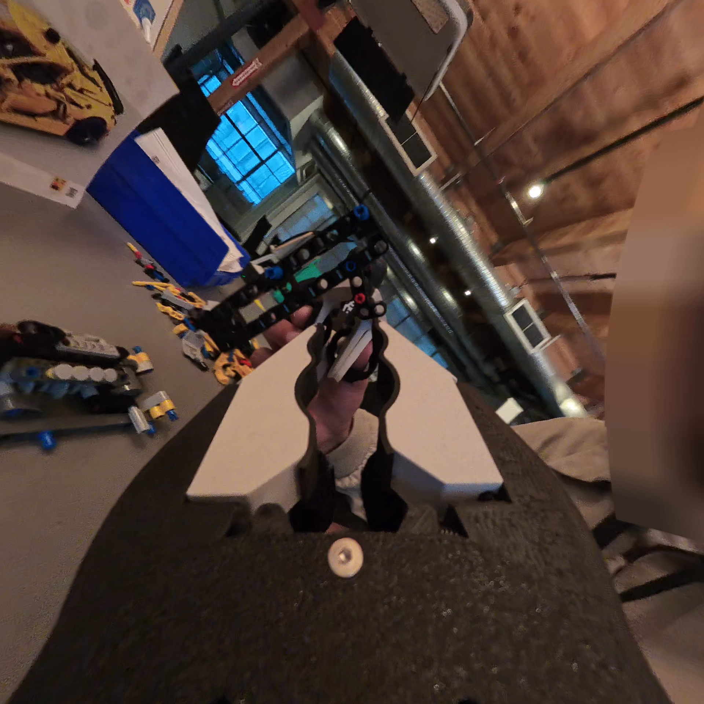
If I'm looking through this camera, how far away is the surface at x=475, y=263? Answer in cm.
around 370.7 cm

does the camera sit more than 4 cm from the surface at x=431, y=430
yes

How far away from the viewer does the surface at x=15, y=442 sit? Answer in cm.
around 14.2 cm

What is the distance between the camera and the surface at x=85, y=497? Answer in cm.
around 15.1 cm

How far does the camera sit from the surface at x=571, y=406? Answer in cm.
around 414.8 cm

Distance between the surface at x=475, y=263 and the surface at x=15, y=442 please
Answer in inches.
around 162.2 in

